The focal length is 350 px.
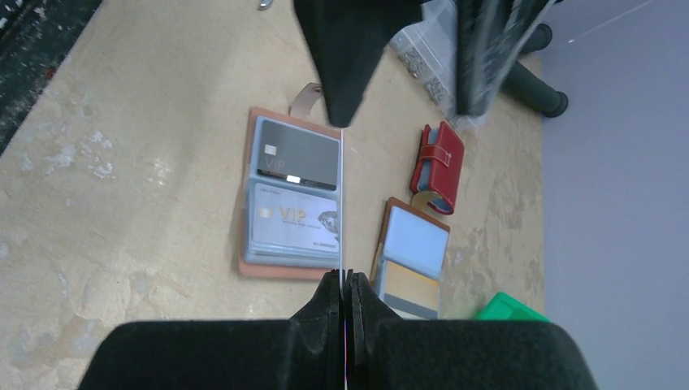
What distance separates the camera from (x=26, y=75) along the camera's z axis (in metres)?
0.239

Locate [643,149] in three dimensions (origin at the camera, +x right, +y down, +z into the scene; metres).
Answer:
(0.478, -0.082, 0.570)

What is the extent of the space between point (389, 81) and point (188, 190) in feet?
0.982

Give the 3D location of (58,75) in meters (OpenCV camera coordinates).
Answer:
(-0.210, -0.089, 0.250)

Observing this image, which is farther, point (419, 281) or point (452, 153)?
point (452, 153)

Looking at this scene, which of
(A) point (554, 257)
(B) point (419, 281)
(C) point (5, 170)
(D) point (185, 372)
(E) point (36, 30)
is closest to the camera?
(D) point (185, 372)

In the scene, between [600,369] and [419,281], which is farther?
[600,369]

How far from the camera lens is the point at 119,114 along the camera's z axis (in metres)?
0.269

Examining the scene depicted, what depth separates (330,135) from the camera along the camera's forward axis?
38.2cm

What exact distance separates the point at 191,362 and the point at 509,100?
744 millimetres

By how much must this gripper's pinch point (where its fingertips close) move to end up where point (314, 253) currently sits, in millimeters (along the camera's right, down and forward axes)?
(-31, 23, 173)

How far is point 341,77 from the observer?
0.201 meters

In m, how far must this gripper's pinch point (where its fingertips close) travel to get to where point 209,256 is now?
0.182

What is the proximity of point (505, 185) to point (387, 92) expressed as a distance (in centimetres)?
28.2

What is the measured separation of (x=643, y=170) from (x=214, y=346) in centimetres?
71.6

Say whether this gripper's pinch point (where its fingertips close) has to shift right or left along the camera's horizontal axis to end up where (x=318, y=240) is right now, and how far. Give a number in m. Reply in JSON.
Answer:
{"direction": "left", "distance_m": 0.028}

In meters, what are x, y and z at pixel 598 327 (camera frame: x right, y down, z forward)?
(0.372, 0.191, 0.524)

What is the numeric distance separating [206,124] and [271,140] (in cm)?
5.8

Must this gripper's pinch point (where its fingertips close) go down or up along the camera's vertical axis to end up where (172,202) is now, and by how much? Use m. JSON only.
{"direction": "up", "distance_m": 0.024}

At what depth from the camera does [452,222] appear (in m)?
0.491

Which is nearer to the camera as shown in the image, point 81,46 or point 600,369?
point 81,46

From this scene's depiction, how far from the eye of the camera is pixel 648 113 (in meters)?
0.585

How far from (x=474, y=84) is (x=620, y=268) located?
1.817 feet

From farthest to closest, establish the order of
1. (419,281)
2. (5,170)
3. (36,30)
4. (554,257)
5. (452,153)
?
(554,257) > (452,153) > (419,281) > (36,30) > (5,170)

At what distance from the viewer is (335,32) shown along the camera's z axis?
0.196 meters

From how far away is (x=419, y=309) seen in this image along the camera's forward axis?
394 mm

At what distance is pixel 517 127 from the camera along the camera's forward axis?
672mm
